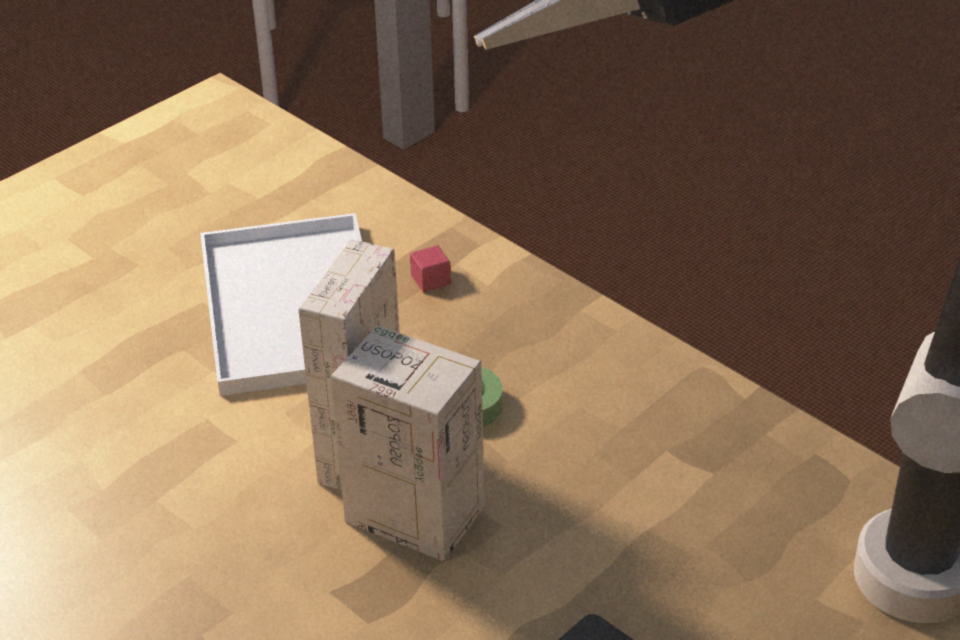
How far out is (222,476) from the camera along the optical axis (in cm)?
136.7

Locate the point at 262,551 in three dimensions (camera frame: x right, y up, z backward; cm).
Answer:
(-16.7, -17.8, -130.4)

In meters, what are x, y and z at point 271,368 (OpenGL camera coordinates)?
(-0.180, -0.042, -1.462)

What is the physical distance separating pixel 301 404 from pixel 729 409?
360 millimetres

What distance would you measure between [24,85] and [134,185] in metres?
1.967

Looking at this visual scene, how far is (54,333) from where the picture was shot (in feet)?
4.944

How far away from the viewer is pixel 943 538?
1.205 m

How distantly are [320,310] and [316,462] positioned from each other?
6.28 inches

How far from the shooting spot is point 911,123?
3.355 m

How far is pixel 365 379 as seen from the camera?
1.223m

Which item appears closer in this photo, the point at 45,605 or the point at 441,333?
the point at 45,605

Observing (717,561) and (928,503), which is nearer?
(928,503)

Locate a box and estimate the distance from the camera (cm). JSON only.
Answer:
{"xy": [410, 441], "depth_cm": 122.6}

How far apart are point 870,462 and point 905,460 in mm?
182

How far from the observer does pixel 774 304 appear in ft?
9.624

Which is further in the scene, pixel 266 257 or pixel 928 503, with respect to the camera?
pixel 266 257

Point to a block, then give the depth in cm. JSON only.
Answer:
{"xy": [430, 268], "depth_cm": 152.7}

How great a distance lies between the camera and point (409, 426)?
1.216m

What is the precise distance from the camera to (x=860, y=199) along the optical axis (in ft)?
10.380
